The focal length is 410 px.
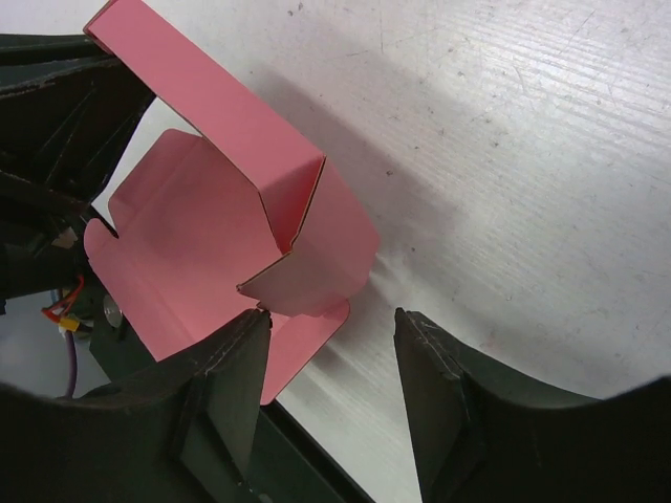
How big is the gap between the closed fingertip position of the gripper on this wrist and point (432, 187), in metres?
0.08

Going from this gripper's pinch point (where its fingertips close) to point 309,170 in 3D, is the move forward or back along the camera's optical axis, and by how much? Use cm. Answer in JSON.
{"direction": "back", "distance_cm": 2.9}

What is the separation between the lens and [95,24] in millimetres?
162

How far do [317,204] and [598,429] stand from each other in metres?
0.09

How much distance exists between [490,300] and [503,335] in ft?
0.05

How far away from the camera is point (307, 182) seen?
0.12 m

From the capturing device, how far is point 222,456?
91mm

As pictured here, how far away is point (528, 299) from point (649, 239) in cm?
4.7

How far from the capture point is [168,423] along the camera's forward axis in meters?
0.06

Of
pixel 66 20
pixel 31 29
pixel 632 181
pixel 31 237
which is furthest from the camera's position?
pixel 31 29

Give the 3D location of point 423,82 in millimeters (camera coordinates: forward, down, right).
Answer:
(183, -75, 40)

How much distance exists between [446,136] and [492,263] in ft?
0.19

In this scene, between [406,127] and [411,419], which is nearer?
[411,419]

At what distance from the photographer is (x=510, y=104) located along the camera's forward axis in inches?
6.44

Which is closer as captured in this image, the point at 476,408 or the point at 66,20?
the point at 476,408

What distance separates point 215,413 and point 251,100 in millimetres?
94

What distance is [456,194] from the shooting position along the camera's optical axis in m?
0.18

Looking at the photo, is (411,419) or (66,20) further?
(66,20)

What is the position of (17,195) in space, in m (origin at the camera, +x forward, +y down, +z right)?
(0.169, -0.023, -0.131)

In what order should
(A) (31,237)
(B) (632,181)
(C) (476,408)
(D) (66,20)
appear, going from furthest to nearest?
(D) (66,20) → (A) (31,237) → (B) (632,181) → (C) (476,408)

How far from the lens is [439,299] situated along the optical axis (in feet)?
0.63

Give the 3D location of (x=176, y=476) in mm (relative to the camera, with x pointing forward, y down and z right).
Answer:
(65, 36, -25)

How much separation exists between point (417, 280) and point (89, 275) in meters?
0.32

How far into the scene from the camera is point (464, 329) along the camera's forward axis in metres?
0.19

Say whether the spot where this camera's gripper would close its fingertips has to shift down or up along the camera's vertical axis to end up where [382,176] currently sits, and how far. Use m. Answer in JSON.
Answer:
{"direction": "up", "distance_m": 0.054}

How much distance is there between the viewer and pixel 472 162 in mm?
176

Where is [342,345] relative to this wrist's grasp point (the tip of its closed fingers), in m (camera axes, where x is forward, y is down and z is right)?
(0.081, 0.034, 0.008)
